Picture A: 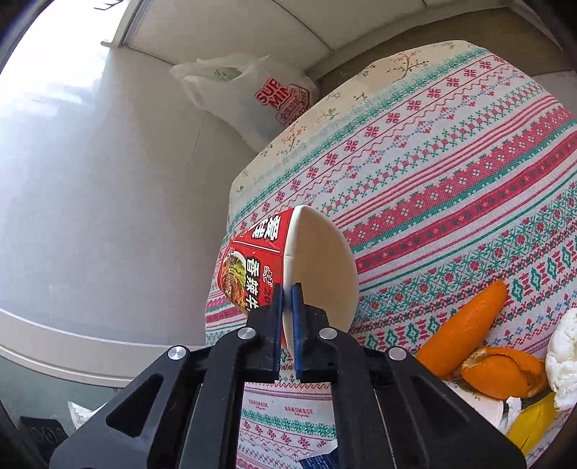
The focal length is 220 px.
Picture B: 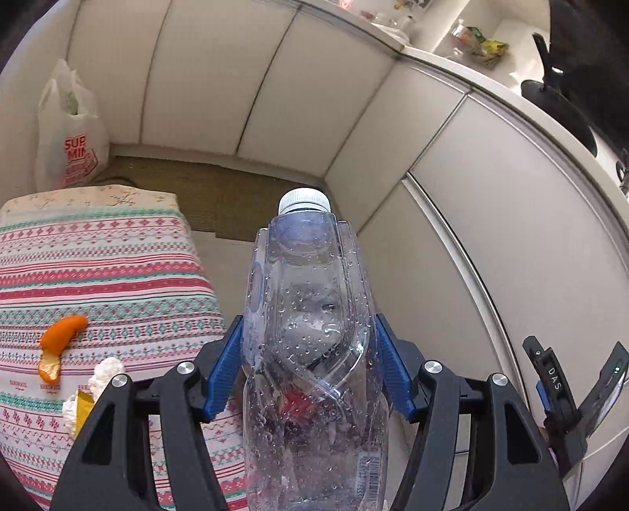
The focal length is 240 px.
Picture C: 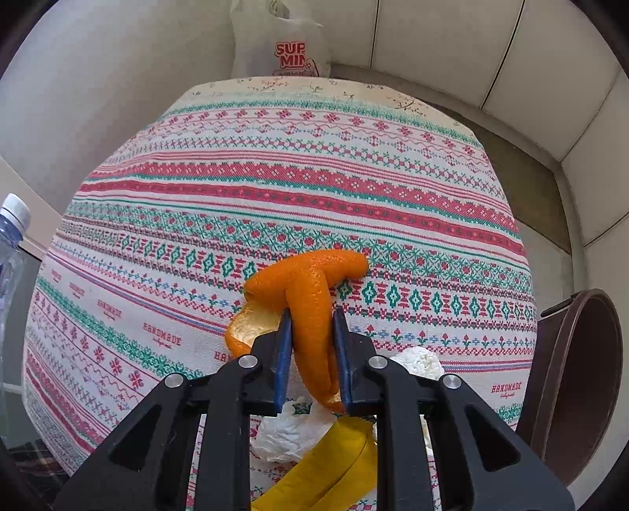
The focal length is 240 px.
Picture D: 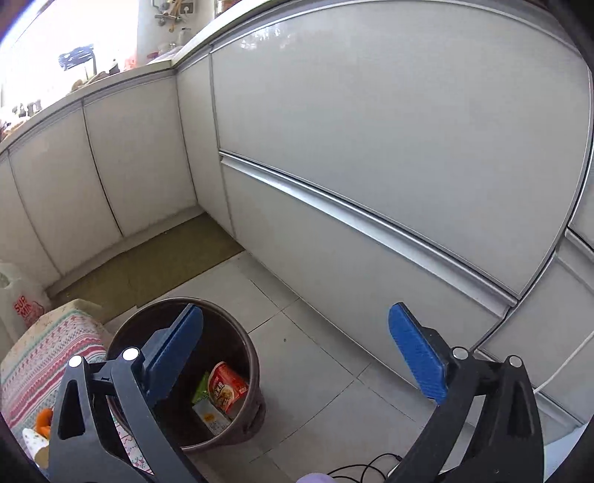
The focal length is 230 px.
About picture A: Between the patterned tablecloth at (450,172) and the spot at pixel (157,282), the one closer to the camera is the patterned tablecloth at (450,172).
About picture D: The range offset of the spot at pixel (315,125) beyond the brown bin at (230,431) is 12 cm.
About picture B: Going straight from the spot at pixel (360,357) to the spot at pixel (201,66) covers 90 cm.
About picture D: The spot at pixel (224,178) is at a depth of 66 cm.
